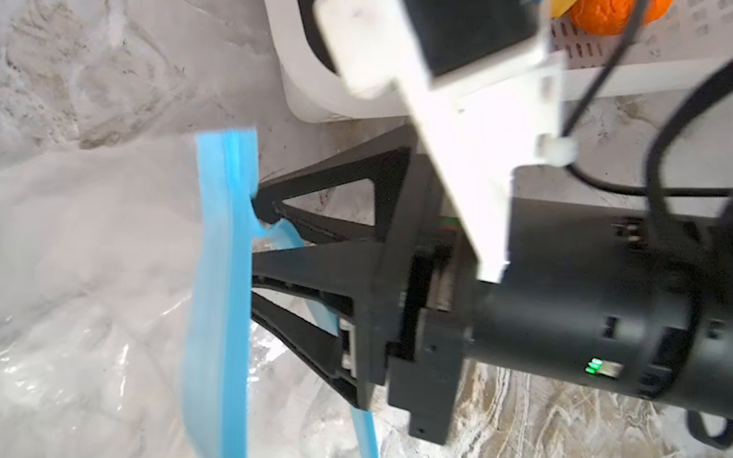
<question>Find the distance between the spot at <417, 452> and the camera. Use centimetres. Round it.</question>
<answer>31 cm</answer>
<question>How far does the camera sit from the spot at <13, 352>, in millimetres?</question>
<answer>217 mm</answer>
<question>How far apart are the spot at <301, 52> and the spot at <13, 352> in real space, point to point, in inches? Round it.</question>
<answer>8 in</answer>
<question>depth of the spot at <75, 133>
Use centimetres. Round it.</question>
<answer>25 cm</answer>
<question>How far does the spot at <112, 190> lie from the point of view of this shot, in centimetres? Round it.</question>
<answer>25 cm</answer>
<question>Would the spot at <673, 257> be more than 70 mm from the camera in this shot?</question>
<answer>Yes</answer>
